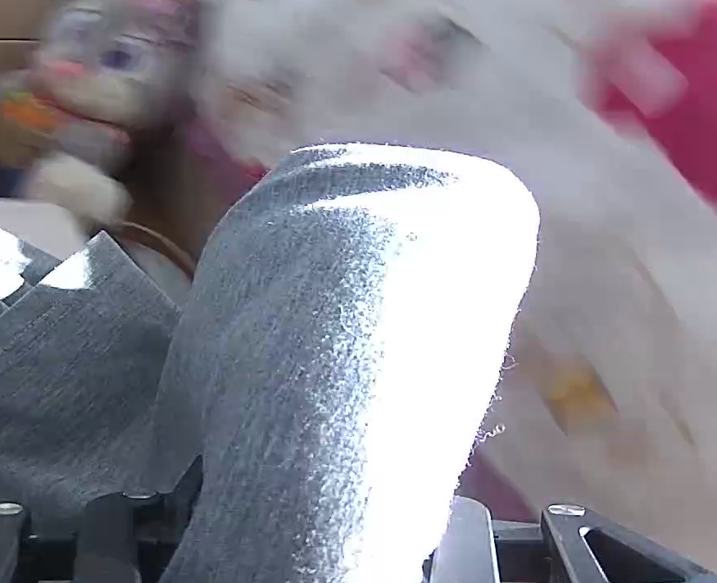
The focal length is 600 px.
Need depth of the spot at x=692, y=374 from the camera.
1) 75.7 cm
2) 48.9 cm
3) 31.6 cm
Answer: 3
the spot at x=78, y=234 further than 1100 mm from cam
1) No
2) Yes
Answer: 1
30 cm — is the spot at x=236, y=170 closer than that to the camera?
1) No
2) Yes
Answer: 1
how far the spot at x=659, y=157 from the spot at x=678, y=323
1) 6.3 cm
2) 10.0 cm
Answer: 2
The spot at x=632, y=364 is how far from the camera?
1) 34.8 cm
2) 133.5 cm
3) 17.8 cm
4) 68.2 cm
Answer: 1
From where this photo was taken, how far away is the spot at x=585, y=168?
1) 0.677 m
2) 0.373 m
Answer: 2
